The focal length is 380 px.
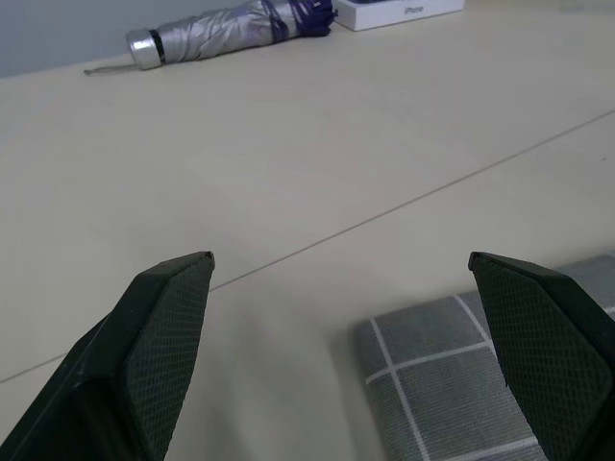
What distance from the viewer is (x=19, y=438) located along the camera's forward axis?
0.052 m

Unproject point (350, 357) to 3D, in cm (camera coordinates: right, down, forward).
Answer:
(1.9, 5.4, 15.9)

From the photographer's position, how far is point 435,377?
0.143m

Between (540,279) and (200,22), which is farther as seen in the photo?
(200,22)

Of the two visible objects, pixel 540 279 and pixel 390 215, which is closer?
pixel 540 279

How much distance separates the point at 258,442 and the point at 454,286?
0.373 ft

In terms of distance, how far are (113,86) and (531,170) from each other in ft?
1.289

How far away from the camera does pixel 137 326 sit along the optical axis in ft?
0.208

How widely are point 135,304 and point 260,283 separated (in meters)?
0.124

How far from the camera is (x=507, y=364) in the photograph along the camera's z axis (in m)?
0.084

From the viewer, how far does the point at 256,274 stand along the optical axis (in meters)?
0.197

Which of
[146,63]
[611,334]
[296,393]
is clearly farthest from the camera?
[146,63]

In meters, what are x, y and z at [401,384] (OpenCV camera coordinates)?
(0.036, 0.058, 0.141)

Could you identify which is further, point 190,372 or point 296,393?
point 296,393

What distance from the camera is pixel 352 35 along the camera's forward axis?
0.482 m

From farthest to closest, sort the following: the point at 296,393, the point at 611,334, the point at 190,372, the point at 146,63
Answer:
the point at 146,63 → the point at 296,393 → the point at 190,372 → the point at 611,334

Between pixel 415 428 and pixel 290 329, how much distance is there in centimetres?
6.5

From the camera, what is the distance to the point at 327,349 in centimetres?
16.3

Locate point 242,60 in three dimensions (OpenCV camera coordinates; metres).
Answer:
(-0.072, -0.194, 0.429)

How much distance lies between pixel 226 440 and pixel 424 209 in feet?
0.539

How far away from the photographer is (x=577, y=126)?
11.58 inches

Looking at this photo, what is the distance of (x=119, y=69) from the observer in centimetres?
41.9

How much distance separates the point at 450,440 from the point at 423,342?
0.037m
